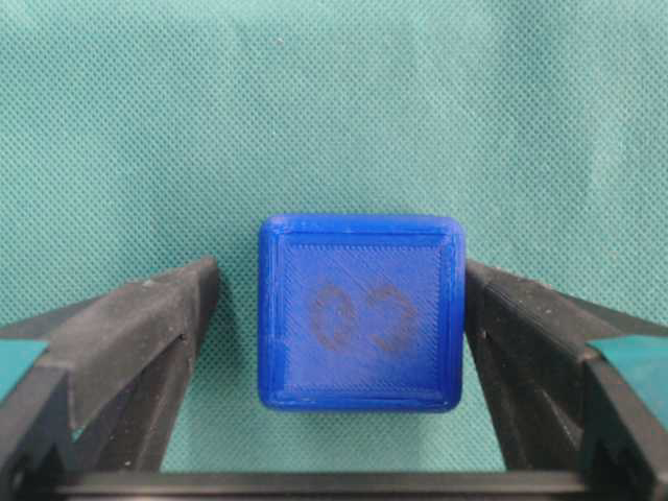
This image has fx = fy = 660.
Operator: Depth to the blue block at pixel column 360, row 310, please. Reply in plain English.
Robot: That's 138 mm.
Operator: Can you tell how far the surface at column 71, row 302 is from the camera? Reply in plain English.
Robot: Roughly 172 mm.
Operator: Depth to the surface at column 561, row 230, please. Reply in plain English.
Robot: The depth is 172 mm.
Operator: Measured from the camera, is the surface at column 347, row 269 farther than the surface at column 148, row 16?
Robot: no
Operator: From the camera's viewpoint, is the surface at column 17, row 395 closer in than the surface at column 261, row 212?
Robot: yes
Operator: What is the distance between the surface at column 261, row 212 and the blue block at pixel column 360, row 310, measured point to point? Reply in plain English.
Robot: The distance is about 46 mm.
